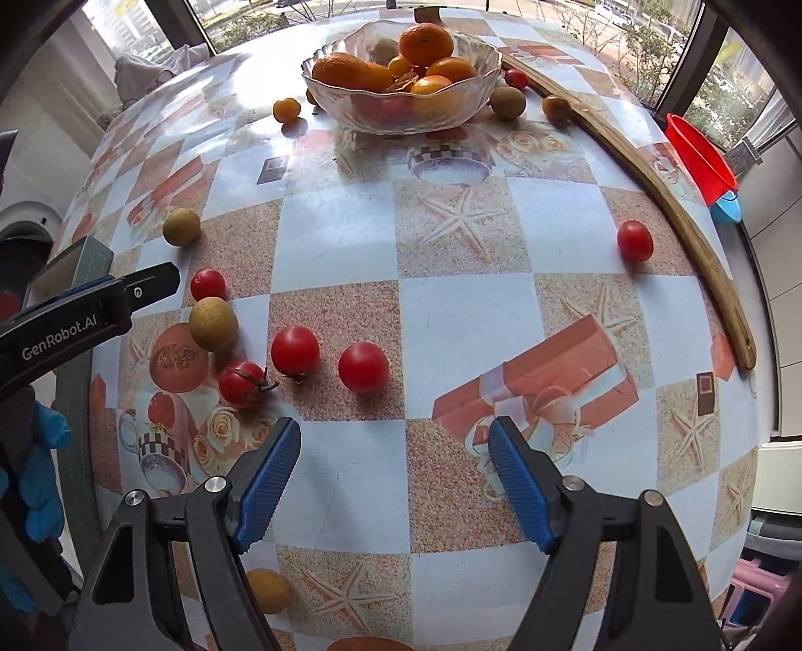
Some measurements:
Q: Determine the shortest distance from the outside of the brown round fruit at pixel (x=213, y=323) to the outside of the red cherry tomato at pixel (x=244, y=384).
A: 1.4cm
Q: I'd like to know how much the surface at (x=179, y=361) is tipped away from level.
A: 0 degrees
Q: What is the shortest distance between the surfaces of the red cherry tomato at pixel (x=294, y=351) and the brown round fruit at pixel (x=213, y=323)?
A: 2.6cm
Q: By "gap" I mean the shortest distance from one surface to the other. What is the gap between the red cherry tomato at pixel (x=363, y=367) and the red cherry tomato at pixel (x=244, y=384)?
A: 2.9cm
